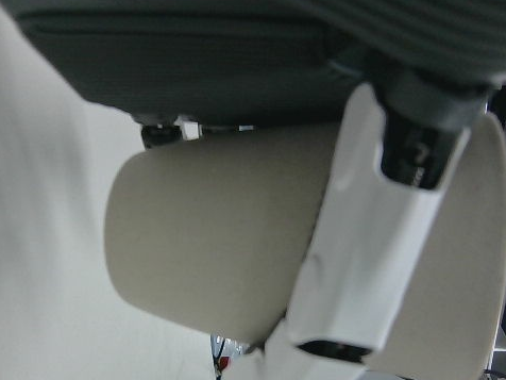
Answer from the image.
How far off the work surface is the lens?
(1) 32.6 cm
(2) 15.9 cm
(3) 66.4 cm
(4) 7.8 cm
2
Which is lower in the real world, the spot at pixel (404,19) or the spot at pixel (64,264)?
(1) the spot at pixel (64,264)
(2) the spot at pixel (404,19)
1
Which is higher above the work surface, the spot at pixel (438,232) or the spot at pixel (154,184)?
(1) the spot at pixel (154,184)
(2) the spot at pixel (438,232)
2
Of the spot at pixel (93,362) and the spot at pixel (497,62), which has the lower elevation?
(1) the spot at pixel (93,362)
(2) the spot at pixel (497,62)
1
